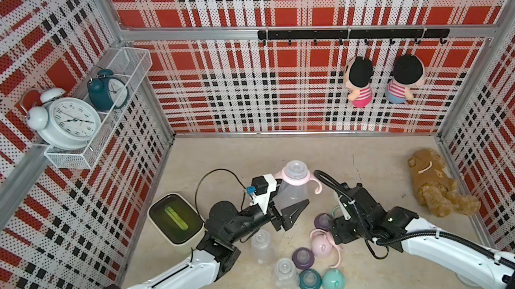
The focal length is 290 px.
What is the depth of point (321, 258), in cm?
88.6
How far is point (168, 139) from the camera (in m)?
1.255
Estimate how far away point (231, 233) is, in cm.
62.4
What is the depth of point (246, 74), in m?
1.065
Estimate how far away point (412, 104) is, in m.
1.183
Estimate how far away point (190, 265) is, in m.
0.555
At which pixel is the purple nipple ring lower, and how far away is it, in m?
(303, 257), 0.875 m
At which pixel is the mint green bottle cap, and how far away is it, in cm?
(333, 282), 80.7 cm
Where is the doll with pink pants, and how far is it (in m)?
(358, 76), 0.965 m
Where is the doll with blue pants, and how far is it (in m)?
(408, 70), 0.937 m
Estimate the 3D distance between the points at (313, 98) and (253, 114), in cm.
26.2
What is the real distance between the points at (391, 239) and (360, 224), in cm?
7.2
